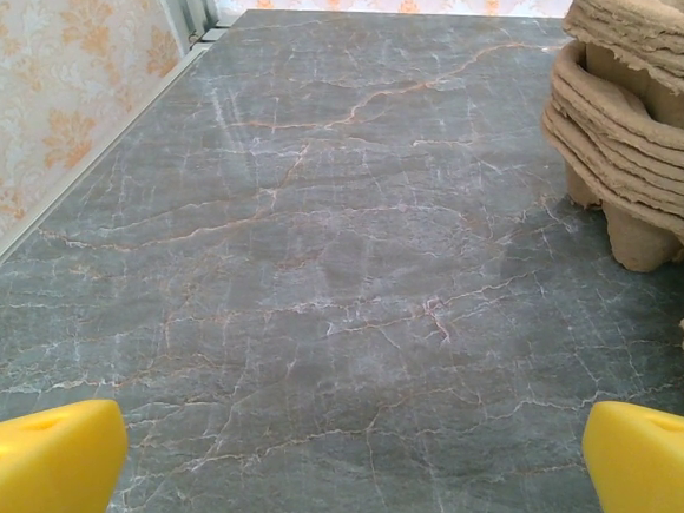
How far from the camera would you say the point at (466, 419) is?
a) 29.9 in
b) 14.0 in
c) 6.6 in
c
Would you say the point at (541, 445) is behind the point at (405, 20), depth-wise, from the camera's view?
a) No
b) Yes
a
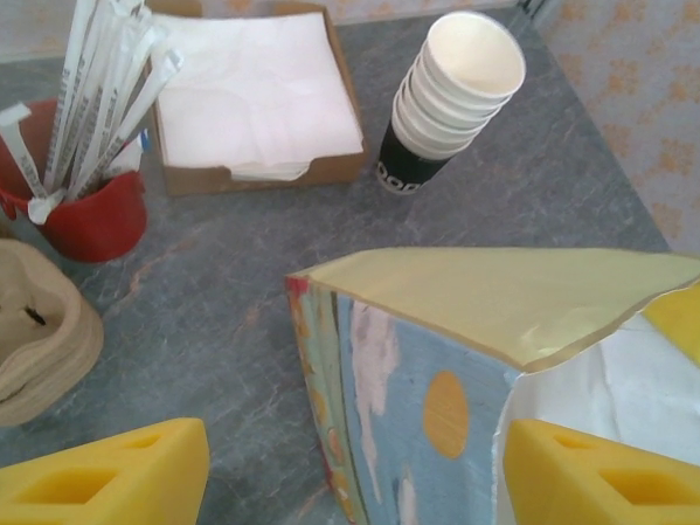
How far from the camera would you say the point at (461, 128) is?
a) 7.6 in
b) 16.2 in
b
Would you say the point at (112, 211) is behind the point at (184, 123), depth-wise, from the camera's view?
a) No
b) Yes
a
